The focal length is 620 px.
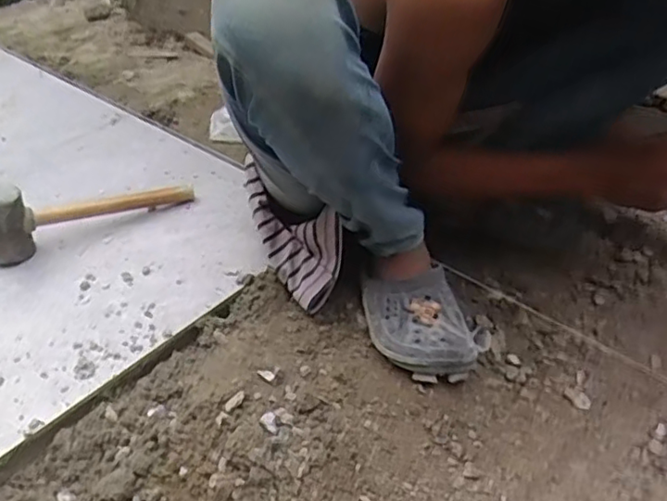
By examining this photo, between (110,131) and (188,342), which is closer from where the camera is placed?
(188,342)

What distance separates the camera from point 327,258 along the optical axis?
79.6 cm

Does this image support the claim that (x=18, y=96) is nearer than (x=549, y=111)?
No

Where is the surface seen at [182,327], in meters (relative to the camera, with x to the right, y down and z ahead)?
(-0.191, 0.098, 0.787)

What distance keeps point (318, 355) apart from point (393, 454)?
15.1 cm

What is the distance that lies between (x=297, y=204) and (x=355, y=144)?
0.783 ft

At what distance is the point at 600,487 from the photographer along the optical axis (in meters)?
0.652

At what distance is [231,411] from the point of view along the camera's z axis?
0.677m

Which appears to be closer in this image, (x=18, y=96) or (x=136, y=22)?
(x=18, y=96)

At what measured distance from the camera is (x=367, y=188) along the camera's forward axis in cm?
62.5

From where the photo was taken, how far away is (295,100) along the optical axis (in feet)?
1.659

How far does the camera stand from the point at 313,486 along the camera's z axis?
0.612m

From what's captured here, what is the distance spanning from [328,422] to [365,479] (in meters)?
0.068

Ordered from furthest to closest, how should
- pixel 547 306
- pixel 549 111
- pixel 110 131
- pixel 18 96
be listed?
pixel 18 96 > pixel 110 131 > pixel 547 306 > pixel 549 111

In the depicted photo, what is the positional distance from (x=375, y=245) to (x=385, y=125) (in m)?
0.190

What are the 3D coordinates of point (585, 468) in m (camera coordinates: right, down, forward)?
(0.272, 0.235, 0.686)

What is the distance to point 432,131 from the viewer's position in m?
0.759

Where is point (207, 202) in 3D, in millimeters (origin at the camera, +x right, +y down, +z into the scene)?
(-203, -76, 995)

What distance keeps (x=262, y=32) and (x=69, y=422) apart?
516mm

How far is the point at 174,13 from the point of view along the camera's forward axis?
1.503 m

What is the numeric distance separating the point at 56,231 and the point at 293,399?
0.509 metres

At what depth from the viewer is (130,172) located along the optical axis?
1.084 metres

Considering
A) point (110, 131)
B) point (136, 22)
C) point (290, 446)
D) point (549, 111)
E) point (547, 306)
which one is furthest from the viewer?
point (136, 22)
